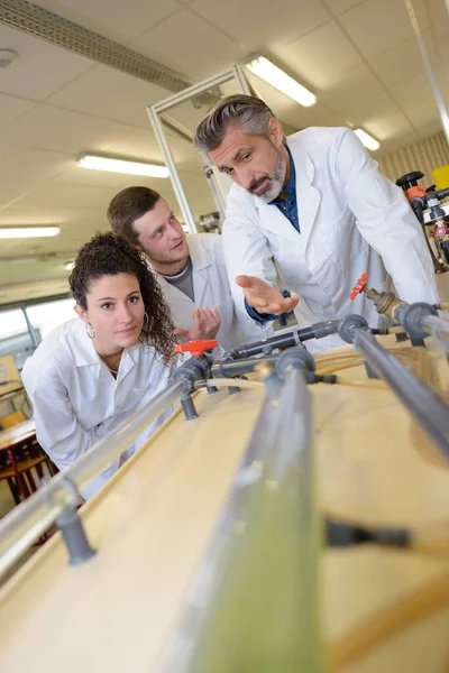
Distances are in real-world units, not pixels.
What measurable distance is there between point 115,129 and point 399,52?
2707 millimetres

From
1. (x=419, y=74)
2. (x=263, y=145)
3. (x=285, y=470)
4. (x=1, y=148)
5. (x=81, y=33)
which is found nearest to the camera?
(x=285, y=470)

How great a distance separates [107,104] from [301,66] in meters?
1.73

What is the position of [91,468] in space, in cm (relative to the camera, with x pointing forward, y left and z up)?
(60, 17, -17)

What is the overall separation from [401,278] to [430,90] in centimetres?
575

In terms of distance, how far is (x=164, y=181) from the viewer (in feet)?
18.7

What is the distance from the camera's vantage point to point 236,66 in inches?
112

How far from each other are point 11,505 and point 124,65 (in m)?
3.82

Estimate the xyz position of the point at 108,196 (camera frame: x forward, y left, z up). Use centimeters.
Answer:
(542, 132, 158)

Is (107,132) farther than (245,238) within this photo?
Yes

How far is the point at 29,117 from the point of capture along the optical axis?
10.5 ft

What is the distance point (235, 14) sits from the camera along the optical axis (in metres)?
2.89

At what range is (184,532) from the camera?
0.50 m

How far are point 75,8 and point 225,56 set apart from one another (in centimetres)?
125

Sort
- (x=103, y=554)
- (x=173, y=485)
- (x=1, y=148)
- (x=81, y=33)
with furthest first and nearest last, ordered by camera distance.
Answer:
(x=1, y=148)
(x=81, y=33)
(x=173, y=485)
(x=103, y=554)

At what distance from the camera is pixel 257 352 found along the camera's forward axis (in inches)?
43.9

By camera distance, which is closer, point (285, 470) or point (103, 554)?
point (285, 470)

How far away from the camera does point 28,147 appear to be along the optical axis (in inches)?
143

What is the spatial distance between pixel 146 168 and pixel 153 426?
4.43 metres

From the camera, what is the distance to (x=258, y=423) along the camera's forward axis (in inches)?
21.5

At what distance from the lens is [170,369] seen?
146cm

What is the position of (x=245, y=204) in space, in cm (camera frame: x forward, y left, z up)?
(169, -7, 47)

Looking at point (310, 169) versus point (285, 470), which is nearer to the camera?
point (285, 470)
